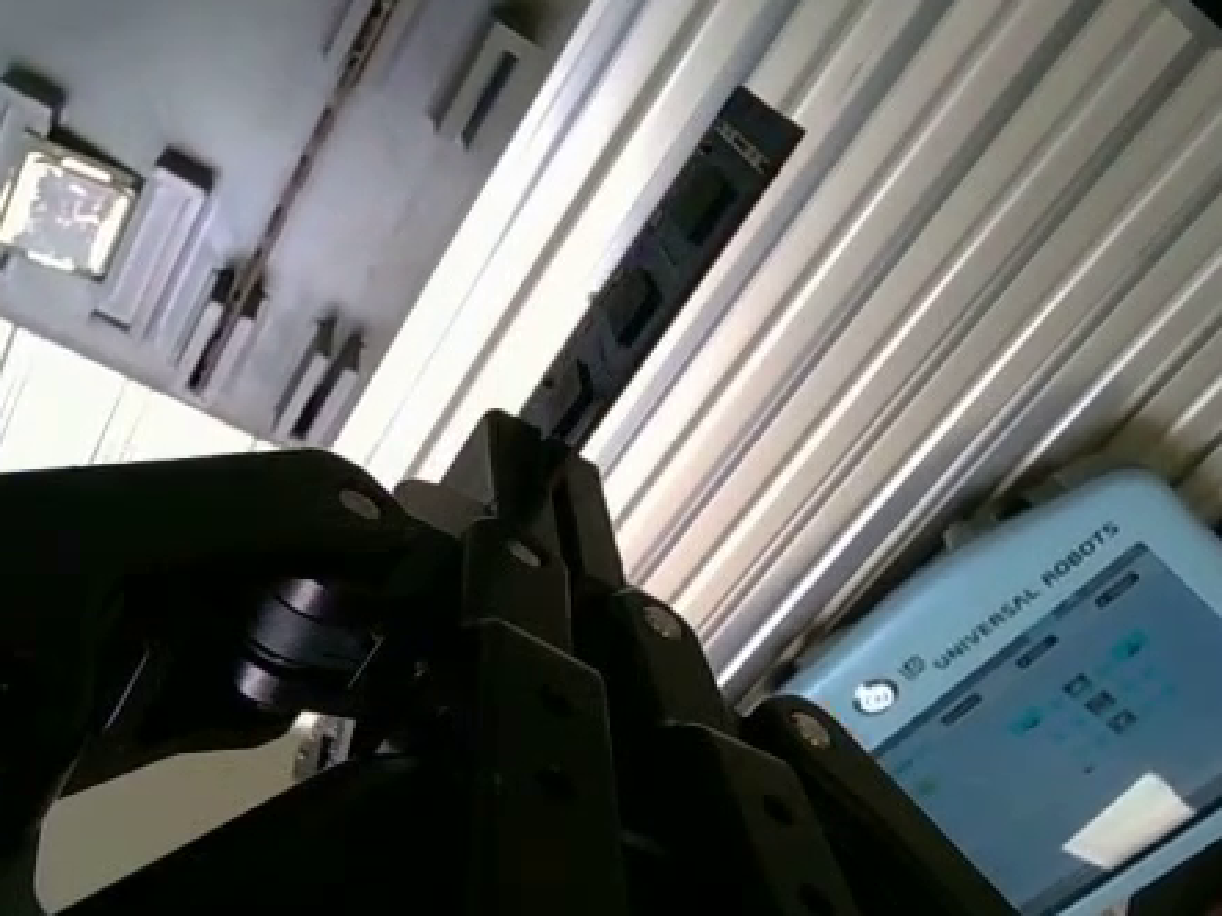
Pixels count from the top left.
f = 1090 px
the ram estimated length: 0.051 m
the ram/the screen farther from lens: The screen
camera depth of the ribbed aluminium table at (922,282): 0.366 m
